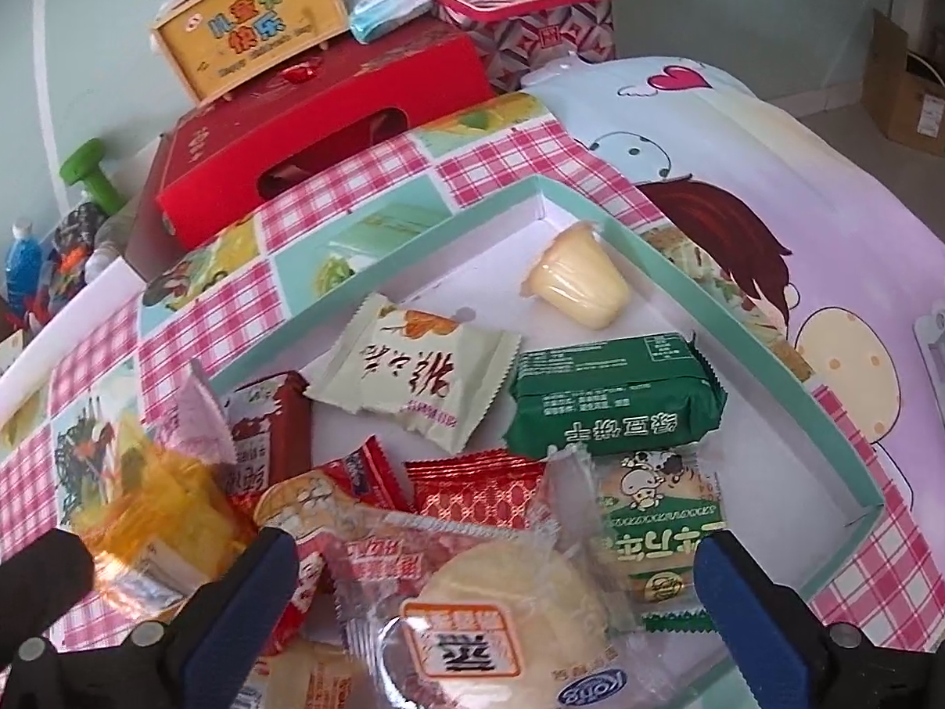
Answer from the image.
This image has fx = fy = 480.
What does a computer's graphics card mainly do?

It produces the images that are shown on the screen.

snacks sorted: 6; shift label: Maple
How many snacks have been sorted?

6 snacks have been sorted.

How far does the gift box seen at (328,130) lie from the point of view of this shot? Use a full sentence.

From the lens, the gift box seen at (328,130) is about 0.376 meters away.

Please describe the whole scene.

A shallow box full of individually wrapped snacks sits on a surface with a pink checked cover, with two dark blue gripper fingers at the bottom of the view. Behind it are a large red box and other colourful items. To the right is a pale fabric printed with cartoon figures.

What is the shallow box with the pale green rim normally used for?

Holding or storing small items

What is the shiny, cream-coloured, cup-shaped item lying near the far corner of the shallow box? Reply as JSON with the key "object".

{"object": "jelly cup"}

